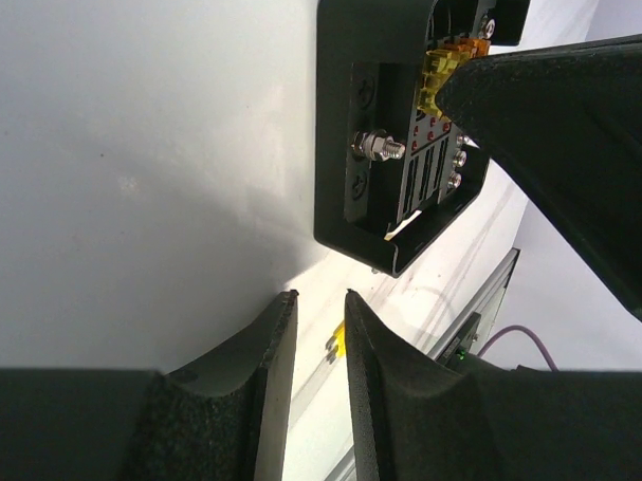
The depth of the point at <408, 293> is eleven inches.
The z-distance from the camera to the box near <352, 118> is five inches.
Judging by eye, the point at <220, 79> is four inches from the camera.
Measured from the camera, the point at <41, 111> is three inches away.
Out of the point at <21, 57> and the point at <404, 195>, the one further from the camera is the point at <404, 195>.
